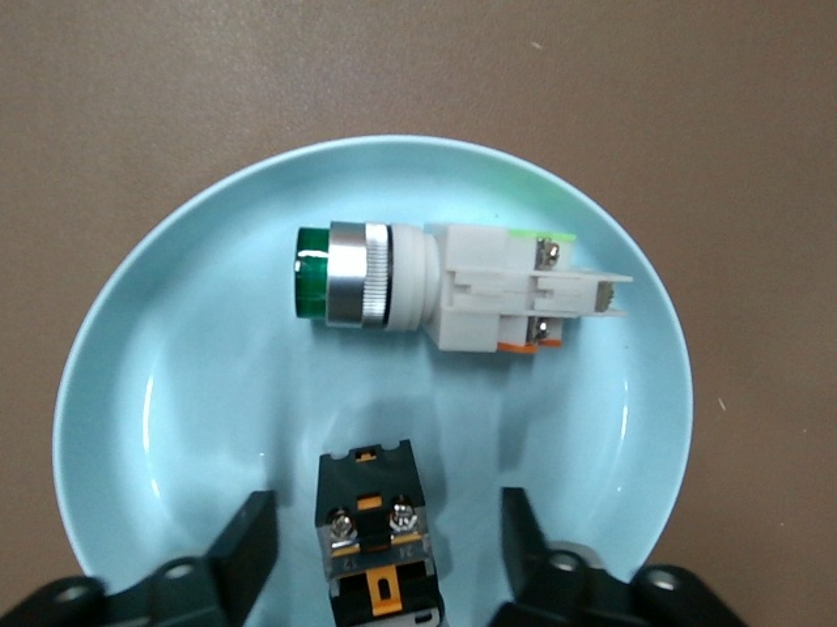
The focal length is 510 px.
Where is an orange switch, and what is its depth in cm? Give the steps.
Position in the image: (377, 536)
Opposite edges: (322, 551), (428, 532)
Apparent size = sqrt((428 - 322)**2 + (551 - 532)**2) = 108 px
Actual size ~ 2.8 cm
Distance from the camera = focal length * actual size / apparent size = 510 * 2.8 / 108 = 13.2 cm
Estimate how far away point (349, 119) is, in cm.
14.1
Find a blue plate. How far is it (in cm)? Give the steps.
Position in the image: (156, 391)
Opposite edges: (60, 381), (692, 381)
Apparent size = 692 - 60 = 632 px
Actual size ~ 17.6 cm
Distance from the camera = focal length * actual size / apparent size = 510 * 17.6 / 632 = 14.2 cm
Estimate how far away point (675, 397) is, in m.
0.16
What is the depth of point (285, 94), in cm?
13.7
